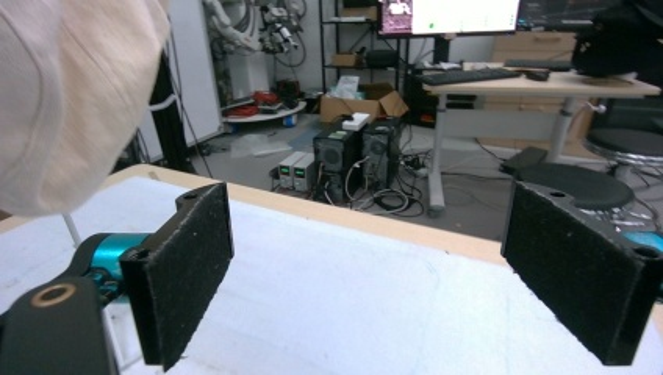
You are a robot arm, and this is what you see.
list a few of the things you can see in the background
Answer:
desk, monitor, keyboard, stools, cardboard box, shelf
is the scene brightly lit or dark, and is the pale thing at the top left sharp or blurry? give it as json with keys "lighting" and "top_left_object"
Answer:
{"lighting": "bright", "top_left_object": "blurry"}
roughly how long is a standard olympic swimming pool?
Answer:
it's 50 metres long.
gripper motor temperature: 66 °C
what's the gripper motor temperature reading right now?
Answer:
the gripper motor is at 66 °c.
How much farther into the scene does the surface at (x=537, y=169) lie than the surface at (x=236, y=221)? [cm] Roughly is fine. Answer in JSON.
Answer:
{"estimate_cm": 63}
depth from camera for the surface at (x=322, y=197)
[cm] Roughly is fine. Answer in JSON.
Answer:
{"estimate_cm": 180}
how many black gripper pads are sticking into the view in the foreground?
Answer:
there are two of them.
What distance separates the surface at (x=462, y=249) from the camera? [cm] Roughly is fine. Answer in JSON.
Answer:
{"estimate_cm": 45}
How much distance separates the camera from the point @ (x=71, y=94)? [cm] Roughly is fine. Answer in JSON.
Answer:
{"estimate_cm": 16}
